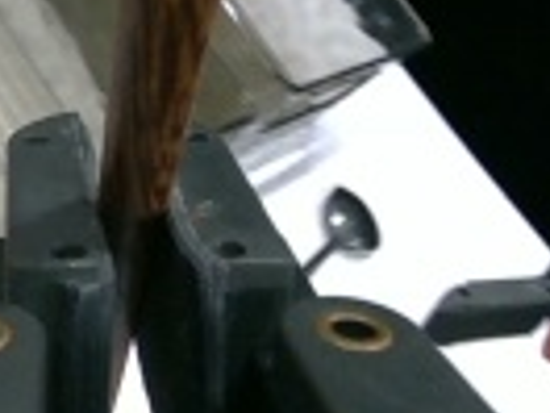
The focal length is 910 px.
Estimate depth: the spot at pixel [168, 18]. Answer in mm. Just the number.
65
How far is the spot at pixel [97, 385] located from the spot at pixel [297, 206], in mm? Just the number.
391
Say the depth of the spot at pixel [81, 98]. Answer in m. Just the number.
0.375
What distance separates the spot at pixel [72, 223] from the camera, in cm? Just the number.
8.4
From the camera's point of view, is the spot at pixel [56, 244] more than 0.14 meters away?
No.
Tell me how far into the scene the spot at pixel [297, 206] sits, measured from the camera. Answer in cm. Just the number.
46.8
